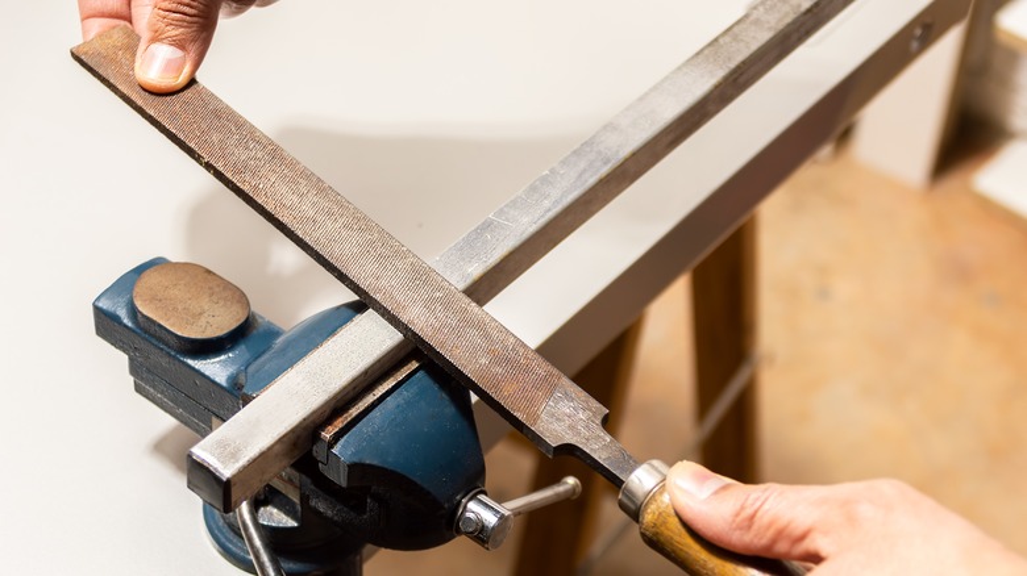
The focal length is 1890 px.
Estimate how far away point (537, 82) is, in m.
1.11
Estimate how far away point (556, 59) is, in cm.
112.6
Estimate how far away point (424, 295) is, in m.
0.86
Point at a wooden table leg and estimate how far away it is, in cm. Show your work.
Position in the image: (728, 349)
Edges: (728, 238), (728, 475)
Span in pixels = 475 - 238 = 237 px
Real span ≈ 18.0 cm
Depth = focal length × real span / span in pixels = 1890 × 18.0 / 237 = 143.5 cm
